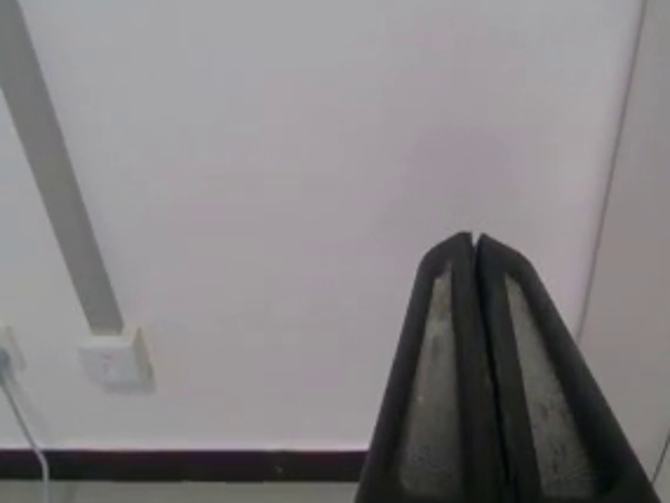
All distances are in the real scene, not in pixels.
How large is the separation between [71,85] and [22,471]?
65.8 centimetres

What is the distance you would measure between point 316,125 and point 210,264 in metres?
0.228

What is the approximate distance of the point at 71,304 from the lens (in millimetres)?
980

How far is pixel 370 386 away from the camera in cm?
102.9

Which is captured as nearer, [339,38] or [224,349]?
[339,38]

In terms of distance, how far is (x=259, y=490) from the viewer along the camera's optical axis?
1164mm

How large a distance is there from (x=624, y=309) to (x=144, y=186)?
21.22 inches

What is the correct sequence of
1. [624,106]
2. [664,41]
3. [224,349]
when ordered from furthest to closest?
1. [224,349]
2. [624,106]
3. [664,41]

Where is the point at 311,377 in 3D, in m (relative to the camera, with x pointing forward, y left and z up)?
(1.046, 0.034, -0.172)

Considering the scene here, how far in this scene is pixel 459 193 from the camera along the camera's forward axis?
2.812ft

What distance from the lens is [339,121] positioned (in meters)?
0.814

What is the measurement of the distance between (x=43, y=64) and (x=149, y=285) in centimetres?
28.5

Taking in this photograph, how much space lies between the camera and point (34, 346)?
40.60 inches

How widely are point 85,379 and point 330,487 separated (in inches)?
15.39

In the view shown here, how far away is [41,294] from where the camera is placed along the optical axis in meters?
0.976

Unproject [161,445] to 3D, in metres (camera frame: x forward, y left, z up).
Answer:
(1.145, 0.259, -0.288)

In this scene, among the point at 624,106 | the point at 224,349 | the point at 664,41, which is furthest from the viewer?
the point at 224,349

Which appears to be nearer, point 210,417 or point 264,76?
point 264,76

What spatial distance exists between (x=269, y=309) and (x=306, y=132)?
0.254 meters

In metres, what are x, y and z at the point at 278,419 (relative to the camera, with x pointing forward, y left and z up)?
(1.103, 0.083, -0.243)

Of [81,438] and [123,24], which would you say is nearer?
[123,24]

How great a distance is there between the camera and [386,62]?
77.6 centimetres

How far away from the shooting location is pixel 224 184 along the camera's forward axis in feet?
2.848
